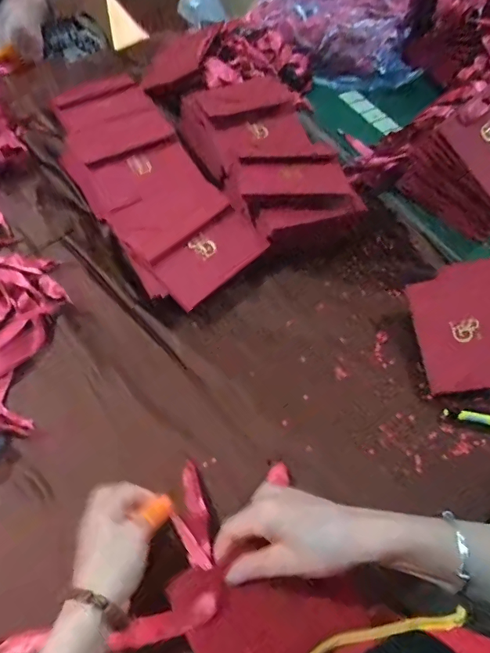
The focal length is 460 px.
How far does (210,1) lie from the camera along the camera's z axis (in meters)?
1.422

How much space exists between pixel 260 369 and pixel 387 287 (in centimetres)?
22.2

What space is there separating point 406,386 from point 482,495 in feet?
0.438

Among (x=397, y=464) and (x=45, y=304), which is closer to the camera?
(x=397, y=464)

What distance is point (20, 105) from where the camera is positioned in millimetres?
825

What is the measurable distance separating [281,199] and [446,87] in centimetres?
56.4

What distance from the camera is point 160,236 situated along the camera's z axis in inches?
23.04

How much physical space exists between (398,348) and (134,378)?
318 millimetres

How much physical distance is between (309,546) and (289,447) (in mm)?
164

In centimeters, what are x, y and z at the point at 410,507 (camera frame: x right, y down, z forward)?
(17.0, 18.7, 46.7)

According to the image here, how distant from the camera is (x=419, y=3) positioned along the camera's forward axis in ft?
2.946

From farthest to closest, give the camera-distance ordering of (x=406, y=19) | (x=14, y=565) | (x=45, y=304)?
(x=406, y=19) > (x=45, y=304) > (x=14, y=565)

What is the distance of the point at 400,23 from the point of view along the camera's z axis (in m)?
0.860

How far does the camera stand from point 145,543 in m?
0.347

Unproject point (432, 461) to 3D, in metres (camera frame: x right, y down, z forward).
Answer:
(0.200, 0.145, 0.488)

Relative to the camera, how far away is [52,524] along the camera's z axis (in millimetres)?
426

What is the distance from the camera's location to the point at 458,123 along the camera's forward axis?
0.635m

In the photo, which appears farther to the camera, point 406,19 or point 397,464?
point 406,19

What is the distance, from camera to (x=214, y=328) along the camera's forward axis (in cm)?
56.5

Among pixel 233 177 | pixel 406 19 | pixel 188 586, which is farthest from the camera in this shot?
pixel 406 19

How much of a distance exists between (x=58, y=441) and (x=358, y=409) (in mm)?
329

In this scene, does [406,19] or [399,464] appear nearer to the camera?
[399,464]

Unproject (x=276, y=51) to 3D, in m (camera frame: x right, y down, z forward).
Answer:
(0.054, -0.476, 0.810)
